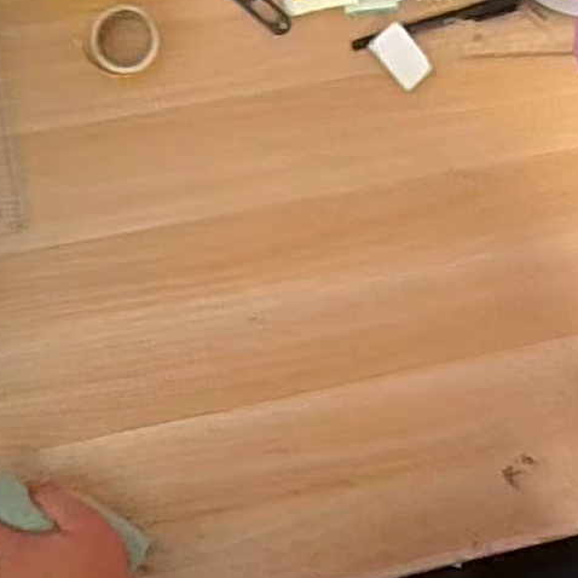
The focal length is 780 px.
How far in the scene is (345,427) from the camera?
621 millimetres

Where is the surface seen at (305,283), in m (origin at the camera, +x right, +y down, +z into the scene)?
(0.013, -0.004, 0.626)

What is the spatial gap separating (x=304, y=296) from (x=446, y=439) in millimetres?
163

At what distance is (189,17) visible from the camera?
24.14 inches

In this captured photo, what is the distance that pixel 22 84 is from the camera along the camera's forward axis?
2.003 feet

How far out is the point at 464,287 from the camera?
0.624 m

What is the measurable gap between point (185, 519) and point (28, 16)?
0.402m

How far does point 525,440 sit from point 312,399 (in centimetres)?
17.7

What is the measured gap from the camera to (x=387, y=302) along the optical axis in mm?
626

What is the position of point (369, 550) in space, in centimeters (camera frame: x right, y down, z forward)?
(6.5, 21.0, 62.8)

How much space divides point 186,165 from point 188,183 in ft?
0.046

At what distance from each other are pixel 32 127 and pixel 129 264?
0.127 m

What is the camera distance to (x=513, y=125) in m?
0.621

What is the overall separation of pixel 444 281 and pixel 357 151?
0.126 m

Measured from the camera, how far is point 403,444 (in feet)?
2.044

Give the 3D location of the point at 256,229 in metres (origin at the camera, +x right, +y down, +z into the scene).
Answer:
(-0.025, -0.048, 0.625)

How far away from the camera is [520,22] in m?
0.618

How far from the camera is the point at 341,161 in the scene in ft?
2.045
